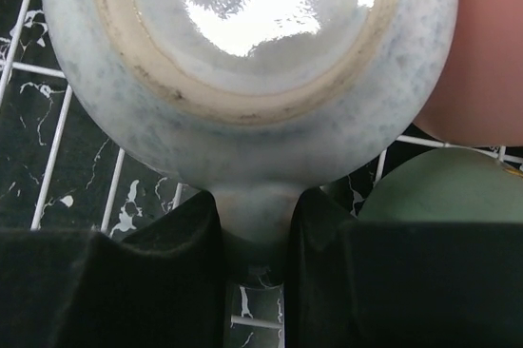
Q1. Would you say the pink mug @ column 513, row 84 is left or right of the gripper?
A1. right

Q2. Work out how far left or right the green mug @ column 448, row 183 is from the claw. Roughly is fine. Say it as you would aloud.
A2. sixty-four millimetres to the right

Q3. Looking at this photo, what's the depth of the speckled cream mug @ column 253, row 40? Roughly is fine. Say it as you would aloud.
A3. sixty-six millimetres

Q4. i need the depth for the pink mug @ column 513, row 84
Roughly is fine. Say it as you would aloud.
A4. ninety-five millimetres

